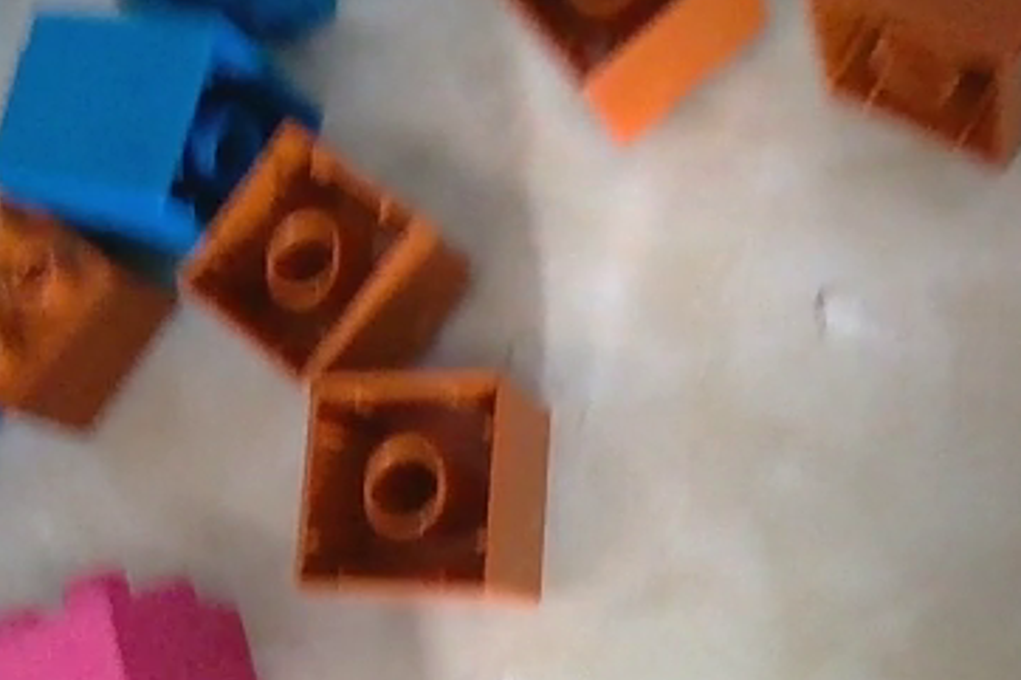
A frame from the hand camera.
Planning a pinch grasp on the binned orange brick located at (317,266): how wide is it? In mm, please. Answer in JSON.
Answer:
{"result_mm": 38}
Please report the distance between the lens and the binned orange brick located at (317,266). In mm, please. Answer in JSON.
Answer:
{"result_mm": 178}
